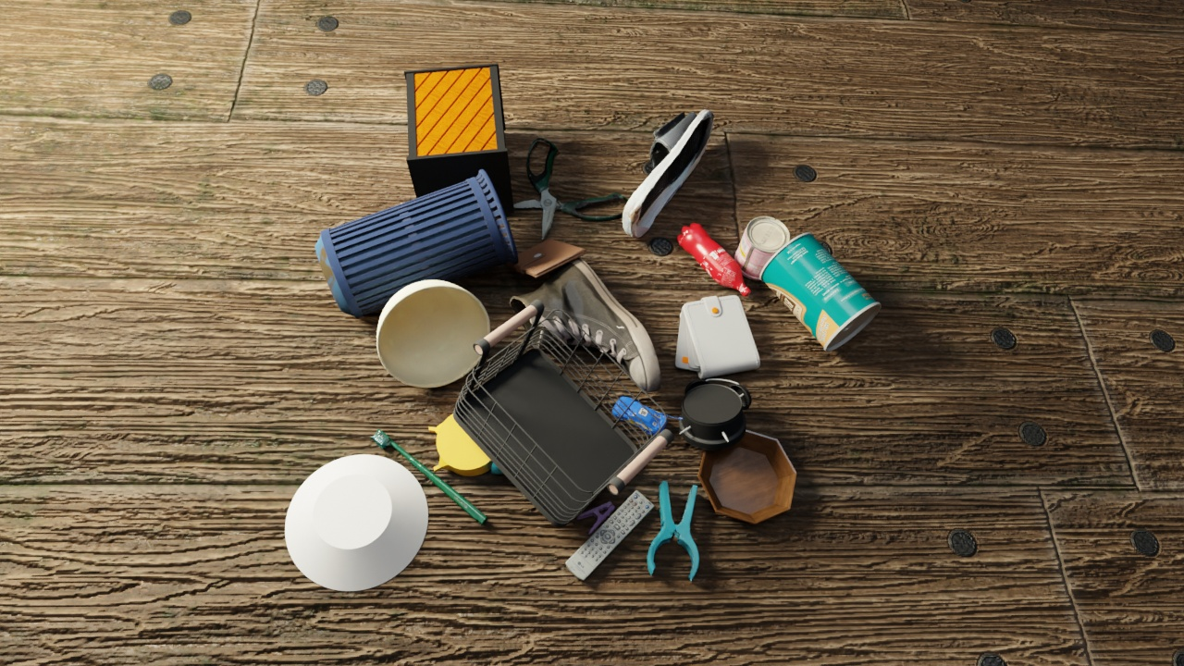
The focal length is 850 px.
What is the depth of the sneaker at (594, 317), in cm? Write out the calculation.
Opposite edges: (513, 296), (659, 387)
Physical size across the view: about 23.5 cm
Size in the image = sqrt((659 - 513)^2 + (387 - 296)^2) = 172 px
Depth = focal length * physical size / size in the image = 850 * 23.5 / 172 = 116.1 cm
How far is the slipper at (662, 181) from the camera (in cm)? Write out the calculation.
Opposite edges: (691, 113), (638, 238)
Physical size across the view: about 21.1 cm
Size in the image = sqrt((691 - 638)^2 + (238 - 113)^2) = 136 px
Depth = focal length * physical size / size in the image = 850 * 21.1 / 136 = 131.9 cm
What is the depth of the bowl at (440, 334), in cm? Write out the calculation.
Opposite edges: (376, 329), (490, 329)
Physical size across the view: about 15.3 cm
Size in the image = 490 - 376 = 114 px
Depth = focal length * physical size / size in the image = 850 * 15.3 / 114 = 114.1 cm
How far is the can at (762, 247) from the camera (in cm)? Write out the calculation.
Opposite edges: (782, 222), (743, 274)
Physical size across the view: about 9.7 cm
Size in the image = sqrt((782 - 743)^2 + (274 - 222)^2) = 65 px
Depth = focal length * physical size / size in the image = 850 * 9.7 / 65 = 126.8 cm
